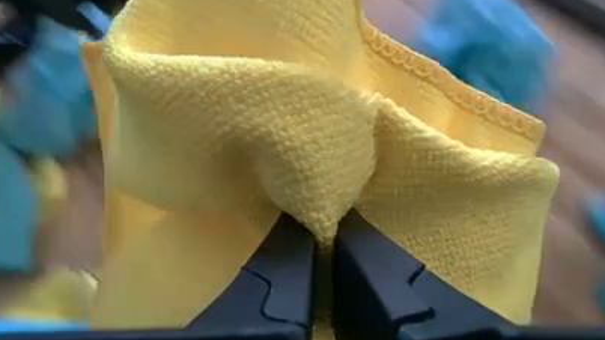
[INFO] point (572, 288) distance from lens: 41.0 cm
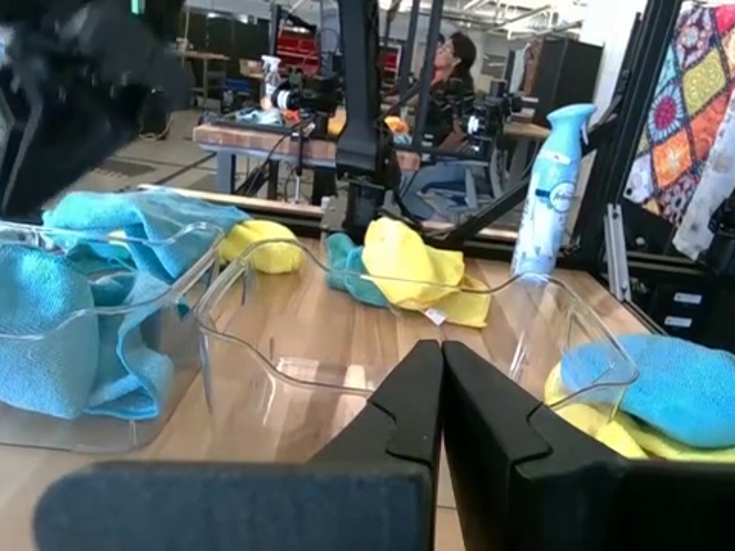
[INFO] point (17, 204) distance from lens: 28.2 cm
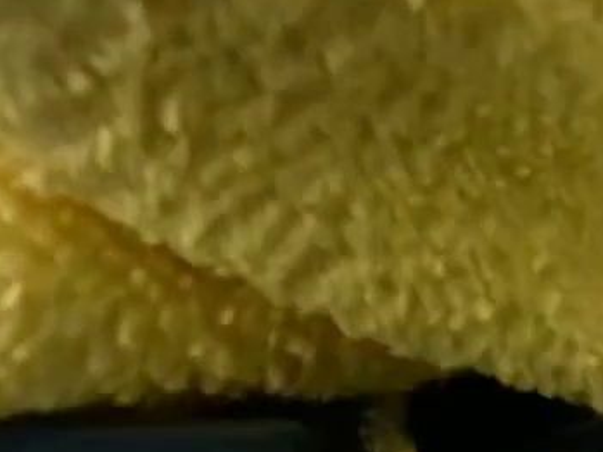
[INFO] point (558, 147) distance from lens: 6.5 cm
